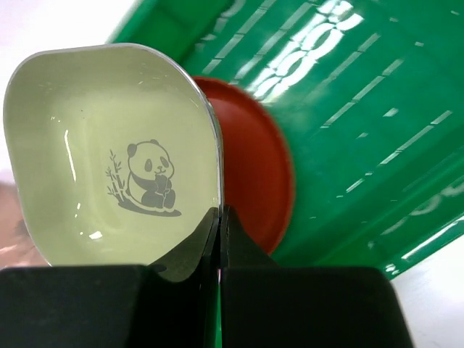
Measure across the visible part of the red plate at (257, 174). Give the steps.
Actual span: about 12.8 cm
Edge pixels: (234, 86), (276, 247)
Span in pixels = sqrt((276 - 234)^2 + (247 - 86)^2) = 166 px
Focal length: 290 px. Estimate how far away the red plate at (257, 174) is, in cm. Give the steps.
Depth = focal length * actual span / span in pixels = 290 * 12.8 / 166 = 22.4 cm
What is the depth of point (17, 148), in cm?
15.3
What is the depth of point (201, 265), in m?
0.076
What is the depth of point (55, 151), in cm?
16.9
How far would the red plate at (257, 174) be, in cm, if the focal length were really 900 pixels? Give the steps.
Depth = focal length * actual span / span in pixels = 900 * 12.8 / 166 = 69.4 cm
